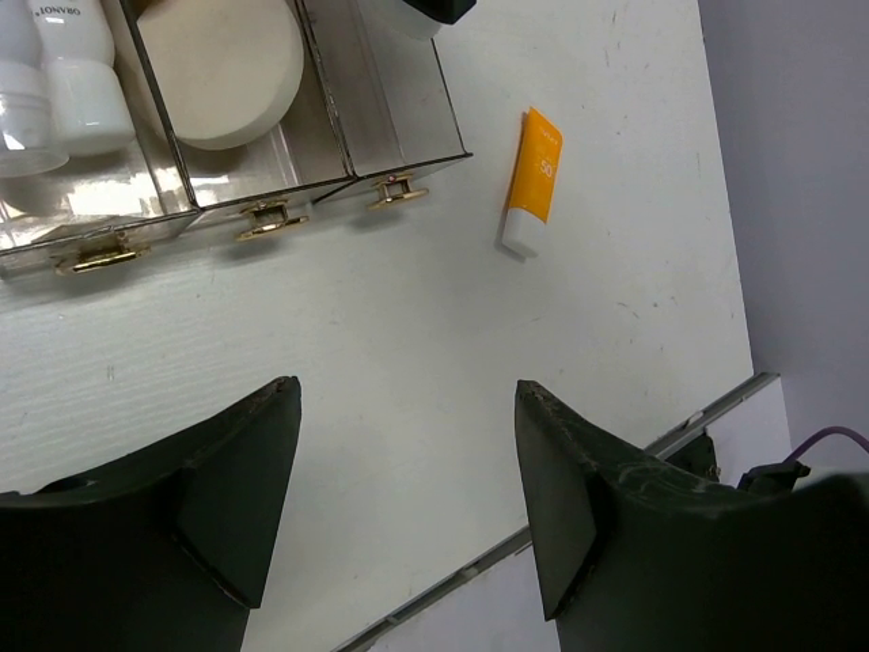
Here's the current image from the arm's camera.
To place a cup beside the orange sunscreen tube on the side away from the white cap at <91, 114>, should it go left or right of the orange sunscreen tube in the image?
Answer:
right
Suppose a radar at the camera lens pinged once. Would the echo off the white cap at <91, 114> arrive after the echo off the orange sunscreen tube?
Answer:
no
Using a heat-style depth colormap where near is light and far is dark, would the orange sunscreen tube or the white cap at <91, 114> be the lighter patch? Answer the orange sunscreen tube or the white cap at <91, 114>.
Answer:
the white cap
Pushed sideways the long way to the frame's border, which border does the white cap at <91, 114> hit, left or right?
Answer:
right
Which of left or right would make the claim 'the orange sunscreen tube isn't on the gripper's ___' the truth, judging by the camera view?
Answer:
left
